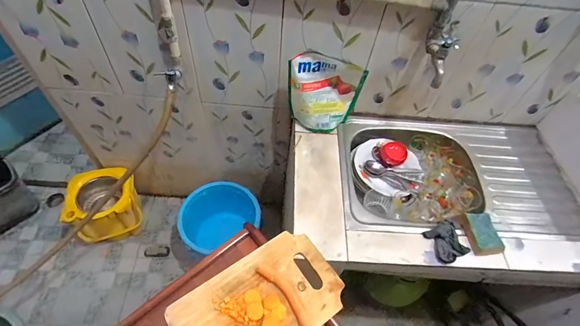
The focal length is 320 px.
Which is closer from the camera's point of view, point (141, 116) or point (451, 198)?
point (451, 198)

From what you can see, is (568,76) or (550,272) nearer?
(550,272)

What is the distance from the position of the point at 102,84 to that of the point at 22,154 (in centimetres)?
92.5

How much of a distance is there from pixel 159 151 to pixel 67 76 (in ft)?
1.313

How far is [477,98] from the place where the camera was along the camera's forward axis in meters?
1.013

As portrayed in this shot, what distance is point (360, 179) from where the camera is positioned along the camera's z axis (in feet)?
3.170

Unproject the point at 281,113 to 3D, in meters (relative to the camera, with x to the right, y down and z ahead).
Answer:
(-0.029, -0.162, 1.061)

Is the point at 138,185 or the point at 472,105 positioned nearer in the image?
the point at 472,105

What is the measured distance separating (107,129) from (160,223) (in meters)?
0.525

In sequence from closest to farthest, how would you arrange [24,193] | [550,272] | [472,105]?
[550,272]
[472,105]
[24,193]

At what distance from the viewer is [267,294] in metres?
0.595

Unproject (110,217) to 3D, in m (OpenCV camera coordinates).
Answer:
(-0.716, 0.217, 1.291)

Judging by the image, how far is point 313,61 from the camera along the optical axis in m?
0.836

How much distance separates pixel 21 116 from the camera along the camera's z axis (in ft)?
5.209

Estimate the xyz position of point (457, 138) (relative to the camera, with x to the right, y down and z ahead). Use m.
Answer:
(0.543, -0.079, 1.052)

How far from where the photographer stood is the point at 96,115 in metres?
1.117

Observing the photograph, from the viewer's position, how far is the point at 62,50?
2.975ft

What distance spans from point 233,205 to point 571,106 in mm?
1165

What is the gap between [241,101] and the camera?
1.025 metres

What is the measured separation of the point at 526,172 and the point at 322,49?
764mm

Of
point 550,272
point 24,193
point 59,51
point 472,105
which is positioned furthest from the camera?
point 24,193

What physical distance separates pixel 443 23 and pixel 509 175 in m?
0.542

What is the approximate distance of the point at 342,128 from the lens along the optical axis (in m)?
0.989
